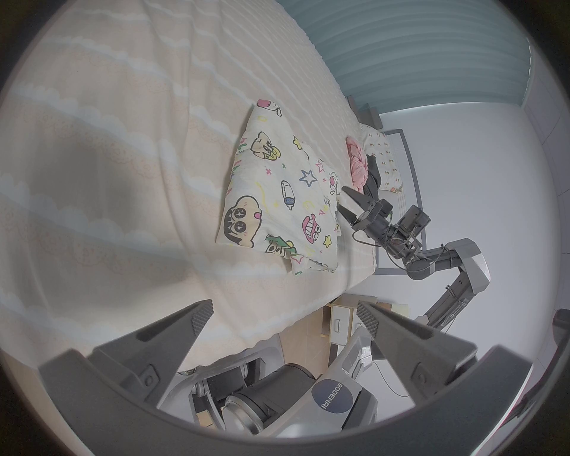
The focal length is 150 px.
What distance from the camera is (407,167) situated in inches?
46.11

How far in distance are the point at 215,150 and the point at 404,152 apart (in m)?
1.782

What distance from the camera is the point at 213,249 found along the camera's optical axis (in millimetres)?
142

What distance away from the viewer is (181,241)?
0.387ft

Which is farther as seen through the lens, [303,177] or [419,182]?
[419,182]

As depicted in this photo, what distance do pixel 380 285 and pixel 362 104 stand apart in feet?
6.508

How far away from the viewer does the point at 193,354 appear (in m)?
0.111

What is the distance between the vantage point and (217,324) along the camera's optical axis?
136 mm

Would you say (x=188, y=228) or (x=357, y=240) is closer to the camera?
(x=188, y=228)

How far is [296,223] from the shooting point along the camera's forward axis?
19.7 centimetres

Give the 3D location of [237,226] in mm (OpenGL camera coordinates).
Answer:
(-43, 1, -138)

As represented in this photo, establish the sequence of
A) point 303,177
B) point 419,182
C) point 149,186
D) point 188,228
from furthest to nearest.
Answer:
1. point 419,182
2. point 303,177
3. point 188,228
4. point 149,186

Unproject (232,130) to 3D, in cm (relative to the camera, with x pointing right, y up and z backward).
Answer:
(-6.5, 12.2, -16.7)

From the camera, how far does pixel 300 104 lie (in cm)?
32.6

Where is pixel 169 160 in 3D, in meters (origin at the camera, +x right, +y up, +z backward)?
(-0.100, 0.059, -0.108)

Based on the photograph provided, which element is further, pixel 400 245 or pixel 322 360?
pixel 322 360

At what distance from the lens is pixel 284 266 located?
231mm

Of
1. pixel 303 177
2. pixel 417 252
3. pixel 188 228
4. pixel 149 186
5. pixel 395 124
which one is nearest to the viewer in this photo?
pixel 149 186

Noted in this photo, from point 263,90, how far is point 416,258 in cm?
49.2

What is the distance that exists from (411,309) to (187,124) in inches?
67.31

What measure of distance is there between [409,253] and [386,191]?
1250mm

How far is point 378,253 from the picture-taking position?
1.243 m

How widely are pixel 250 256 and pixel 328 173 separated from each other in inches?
8.84
